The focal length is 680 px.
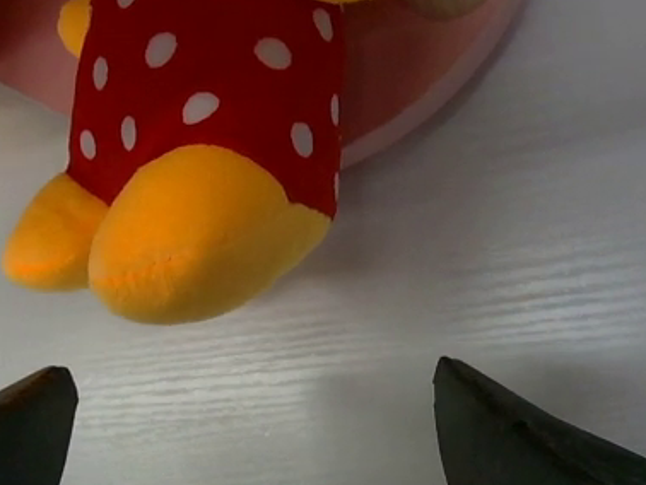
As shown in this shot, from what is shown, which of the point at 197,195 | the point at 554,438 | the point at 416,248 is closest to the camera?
the point at 554,438

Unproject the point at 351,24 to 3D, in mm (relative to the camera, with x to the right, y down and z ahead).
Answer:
(8, -65, 207)

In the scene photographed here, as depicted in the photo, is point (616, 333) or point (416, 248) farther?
point (416, 248)

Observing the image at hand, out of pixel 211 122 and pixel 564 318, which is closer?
pixel 211 122

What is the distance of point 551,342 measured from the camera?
0.201 m

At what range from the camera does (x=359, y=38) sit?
206 millimetres

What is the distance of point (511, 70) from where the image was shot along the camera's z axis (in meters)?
0.219

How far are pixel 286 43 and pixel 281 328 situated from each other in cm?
10.8

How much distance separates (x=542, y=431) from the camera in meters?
0.101

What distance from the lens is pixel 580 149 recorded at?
20.9 cm

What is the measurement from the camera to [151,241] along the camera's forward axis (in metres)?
0.127

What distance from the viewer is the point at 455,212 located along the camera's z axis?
216mm

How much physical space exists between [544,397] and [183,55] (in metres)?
0.138

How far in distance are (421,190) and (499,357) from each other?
0.190 feet

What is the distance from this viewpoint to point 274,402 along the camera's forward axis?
22.3cm

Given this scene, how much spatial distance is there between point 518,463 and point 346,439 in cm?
12.2

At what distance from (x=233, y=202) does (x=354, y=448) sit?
11.2cm

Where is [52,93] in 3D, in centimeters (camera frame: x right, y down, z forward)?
(-9.6, -5.3, 23.7)

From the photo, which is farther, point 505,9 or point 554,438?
point 505,9

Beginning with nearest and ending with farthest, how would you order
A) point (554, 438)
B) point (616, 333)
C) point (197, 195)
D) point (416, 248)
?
1. point (554, 438)
2. point (197, 195)
3. point (616, 333)
4. point (416, 248)

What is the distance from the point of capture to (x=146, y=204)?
0.130m

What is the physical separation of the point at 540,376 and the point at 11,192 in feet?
0.703

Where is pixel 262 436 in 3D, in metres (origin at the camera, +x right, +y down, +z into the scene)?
(-0.020, 0.065, 0.222)
